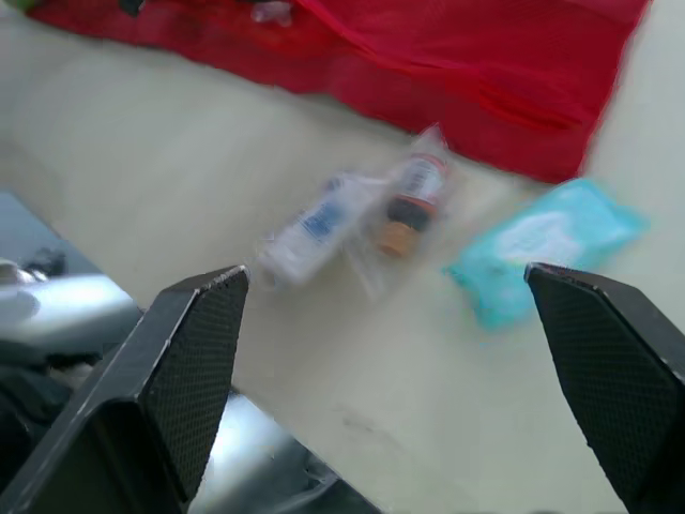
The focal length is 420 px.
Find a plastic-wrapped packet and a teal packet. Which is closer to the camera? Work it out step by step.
Plastic-wrapped packet: pixel (393, 232), depth ≈ 22.3 cm
Teal packet: pixel (572, 227), depth ≈ 18.4 cm
Compare the depths: 18.4 < 22.3
Closer to the camera: teal packet
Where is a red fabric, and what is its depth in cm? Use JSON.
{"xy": [515, 75], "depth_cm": 24.0}
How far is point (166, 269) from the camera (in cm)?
25.3
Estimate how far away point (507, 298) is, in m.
0.181
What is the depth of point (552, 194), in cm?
19.8
